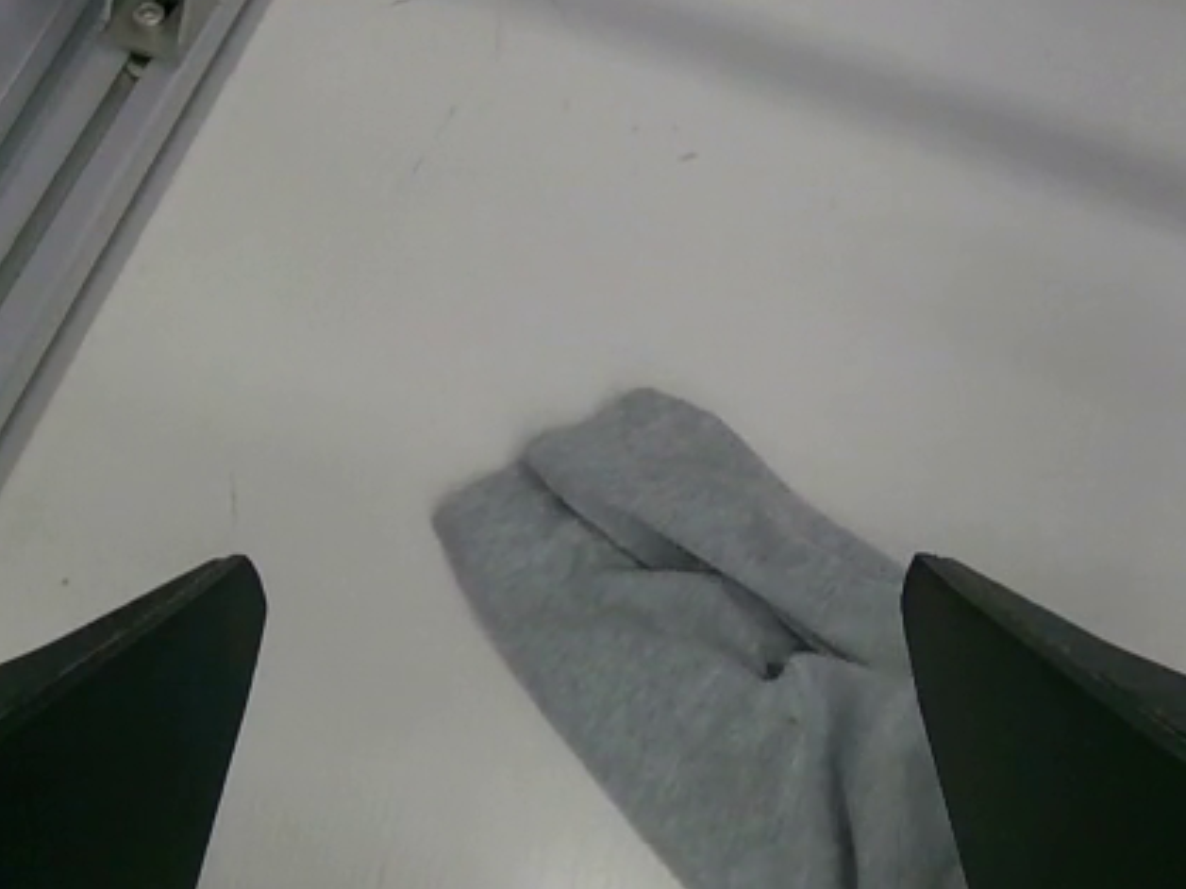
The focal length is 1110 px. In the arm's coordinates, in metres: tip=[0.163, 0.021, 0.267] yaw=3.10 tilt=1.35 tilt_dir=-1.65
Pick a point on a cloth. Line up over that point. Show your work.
Cloth: at (703, 632)
Where the gripper would land: (468, 838)
Error right in the picture ≈ 0.081 m
Error up in the picture ≈ 0.072 m
Picture right, in the arm's axes = (cos(yaw), sin(yaw)) = (cos(3.10), sin(3.10)) = (-0.999, 0.042)
Picture up, in the arm's axes = (-sin(yaw), cos(yaw)) = (-0.042, -0.999)
Move = error right · picture right + error up · picture up = 0.081 · (-0.999, 0.042) + 0.072 · (-0.042, -0.999) = (-0.084, -0.069) m
New position = tip + move = (0.163, 0.021) + (-0.084, -0.069) = (0.079, -0.048) m
Length of the move = √((-0.084)² + (-0.069)²) = 0.109 m
Lined up before moving (within 0.02 m)? 0.109 ≥ 0.02, so no
